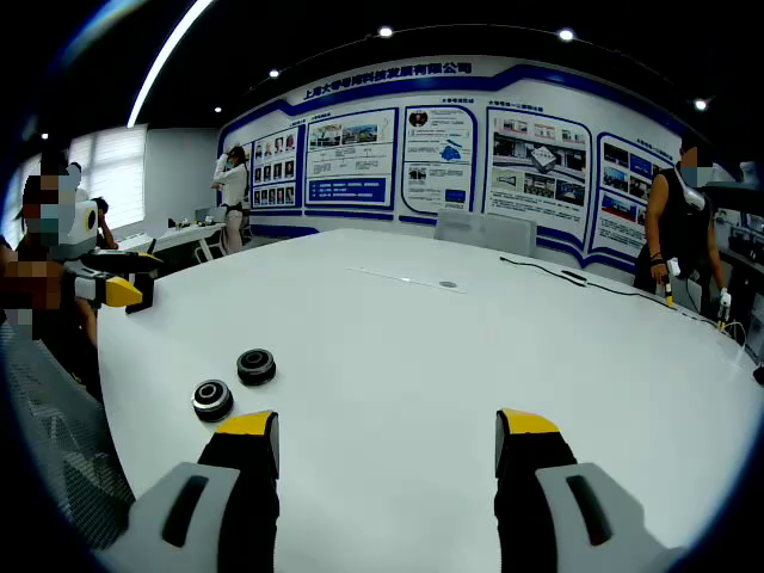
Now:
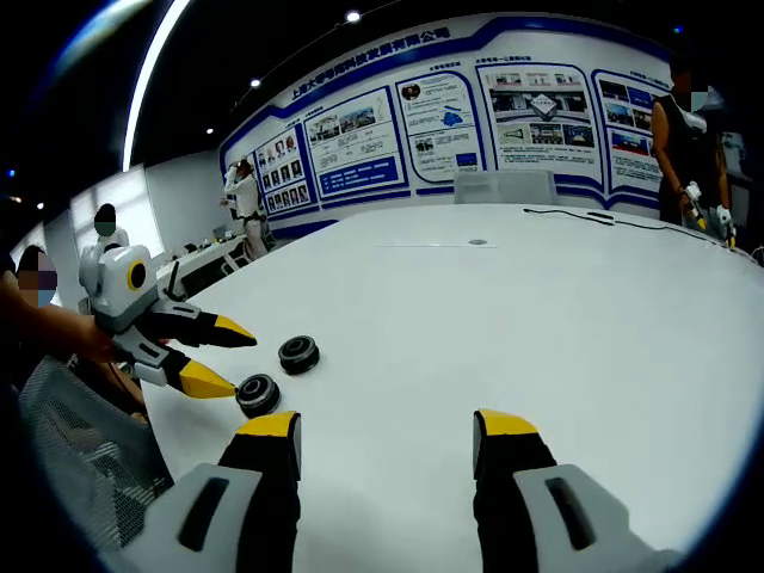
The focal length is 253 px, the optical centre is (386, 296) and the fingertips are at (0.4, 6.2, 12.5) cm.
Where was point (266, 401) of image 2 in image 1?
[220, 408]
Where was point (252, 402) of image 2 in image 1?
[206, 407]
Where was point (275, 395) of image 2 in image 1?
[228, 403]
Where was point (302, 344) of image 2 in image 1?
[261, 358]
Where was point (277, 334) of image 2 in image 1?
[238, 341]
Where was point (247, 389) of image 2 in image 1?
[203, 393]
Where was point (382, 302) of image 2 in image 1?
[345, 329]
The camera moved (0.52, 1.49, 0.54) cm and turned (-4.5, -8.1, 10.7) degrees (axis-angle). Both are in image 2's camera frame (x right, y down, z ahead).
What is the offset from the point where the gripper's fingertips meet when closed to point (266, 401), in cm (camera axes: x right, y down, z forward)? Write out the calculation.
Same point in image 1: (220, 408)
Lens distortion: too large to triangulate
Depth by eye ≈ 18.7 cm
Right of the camera ≈ -10.4 cm
Down from the camera ≈ 9.1 cm
From the fingertips = (right, down, depth) - fingertips = (-10.4, 9.1, 18.7) - (0.4, 6.2, 12.5) = (-10.8, 2.9, 6.2) cm
Between the fingers? no
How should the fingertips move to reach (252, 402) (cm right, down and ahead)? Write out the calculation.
Same point in image 1: (206, 407)
Lens distortion: too large to triangulate
Depth by eye ≈ 18.1 cm
Right of the camera ≈ -11.5 cm
Down from the camera ≈ 9.2 cm
From the fingertips = (right, down, depth) - fingertips = (-11.5, 9.2, 18.1) - (0.4, 6.2, 12.5) = (-11.9, 3.0, 5.6) cm
Between the fingers? no
